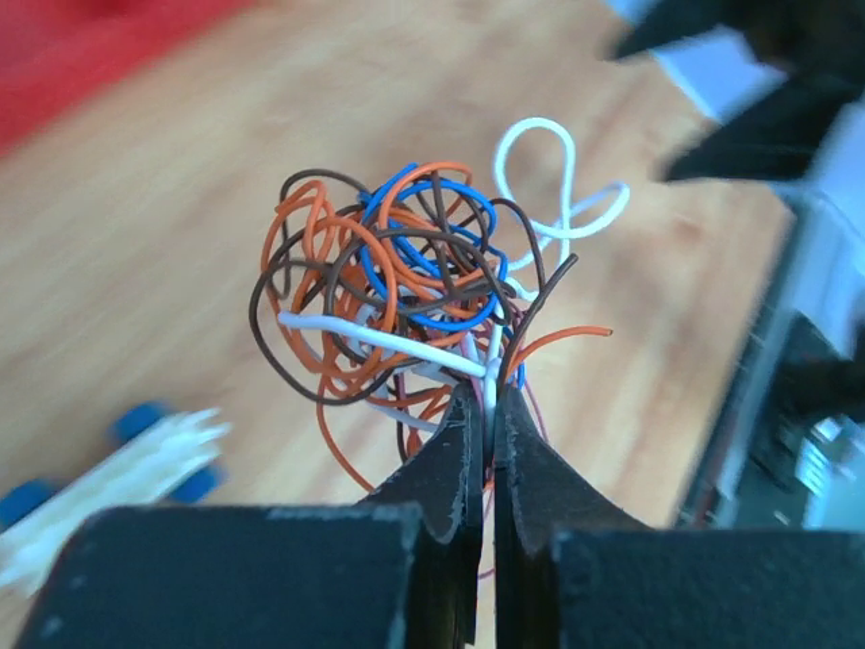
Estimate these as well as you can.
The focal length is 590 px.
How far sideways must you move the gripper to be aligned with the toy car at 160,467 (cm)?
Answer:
Left by 17.7 cm.
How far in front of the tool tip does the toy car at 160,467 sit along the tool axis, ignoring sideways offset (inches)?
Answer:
2.2 in.
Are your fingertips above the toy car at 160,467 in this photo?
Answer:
Yes.
